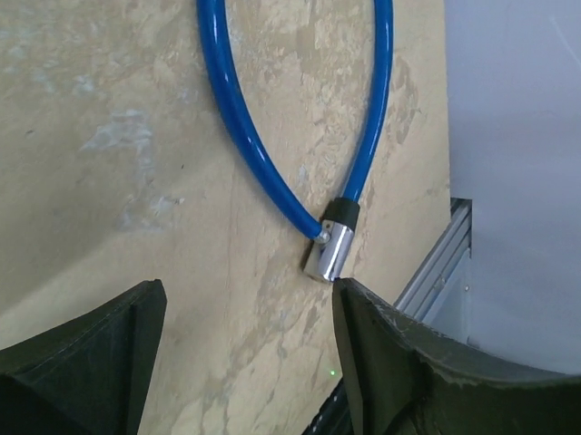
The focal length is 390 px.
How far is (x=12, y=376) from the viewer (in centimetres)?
5.8

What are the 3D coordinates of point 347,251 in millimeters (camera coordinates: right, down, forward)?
(39, 24, 275)

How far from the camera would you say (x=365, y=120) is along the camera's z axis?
1.008 feet

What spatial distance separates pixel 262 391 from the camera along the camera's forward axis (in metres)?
0.271

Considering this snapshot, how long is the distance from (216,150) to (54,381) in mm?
148

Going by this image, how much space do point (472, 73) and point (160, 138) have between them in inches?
15.12

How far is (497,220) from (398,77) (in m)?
0.282

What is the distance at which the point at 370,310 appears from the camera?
0.354 ft

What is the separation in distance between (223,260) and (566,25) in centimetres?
37.9

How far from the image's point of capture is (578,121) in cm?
40.2

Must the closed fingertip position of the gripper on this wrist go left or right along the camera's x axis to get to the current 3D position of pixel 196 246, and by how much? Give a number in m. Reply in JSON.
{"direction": "left", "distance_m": 0.034}

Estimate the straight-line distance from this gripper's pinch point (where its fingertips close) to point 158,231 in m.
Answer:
0.063

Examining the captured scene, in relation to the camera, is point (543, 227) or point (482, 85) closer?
point (482, 85)

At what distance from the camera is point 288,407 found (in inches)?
11.81

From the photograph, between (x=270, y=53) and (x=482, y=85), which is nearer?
(x=270, y=53)

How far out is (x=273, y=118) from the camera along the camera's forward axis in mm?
230

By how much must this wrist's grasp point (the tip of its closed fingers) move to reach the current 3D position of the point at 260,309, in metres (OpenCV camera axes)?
(-0.004, 0.034, 0.106)

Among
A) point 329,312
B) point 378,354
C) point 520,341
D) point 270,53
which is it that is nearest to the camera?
point 378,354

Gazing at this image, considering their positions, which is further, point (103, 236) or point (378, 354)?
point (103, 236)

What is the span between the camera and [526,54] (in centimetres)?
39.7

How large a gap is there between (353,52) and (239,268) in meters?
0.172

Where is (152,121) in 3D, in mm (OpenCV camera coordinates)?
(-62, -43, 171)

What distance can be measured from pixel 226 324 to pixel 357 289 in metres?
0.126

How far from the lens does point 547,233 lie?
0.485 m

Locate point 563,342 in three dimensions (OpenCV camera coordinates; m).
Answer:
(0.377, 0.173, 0.554)

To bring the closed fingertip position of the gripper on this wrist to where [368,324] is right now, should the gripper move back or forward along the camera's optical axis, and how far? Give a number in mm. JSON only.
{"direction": "back", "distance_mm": 40}

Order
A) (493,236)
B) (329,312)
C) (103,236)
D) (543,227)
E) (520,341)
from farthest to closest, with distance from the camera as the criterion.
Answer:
1. (520,341)
2. (493,236)
3. (543,227)
4. (329,312)
5. (103,236)
